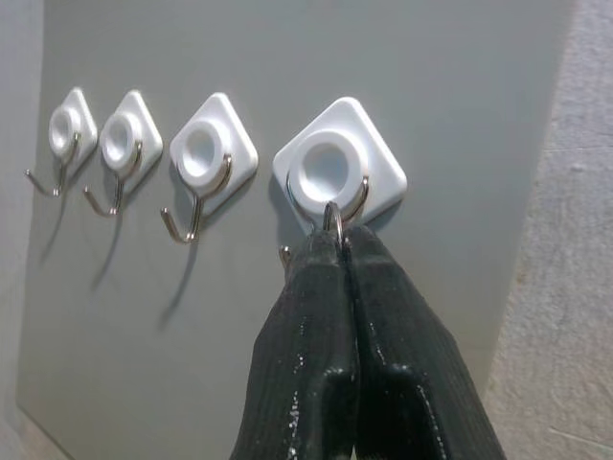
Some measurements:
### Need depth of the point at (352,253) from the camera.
0.081 m.

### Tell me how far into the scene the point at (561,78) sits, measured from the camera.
0.103 m.

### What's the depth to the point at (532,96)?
0.107 m.

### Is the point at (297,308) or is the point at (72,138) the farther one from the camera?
The point at (72,138).

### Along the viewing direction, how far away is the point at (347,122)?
0.130 m.

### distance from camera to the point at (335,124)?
0.133 m.

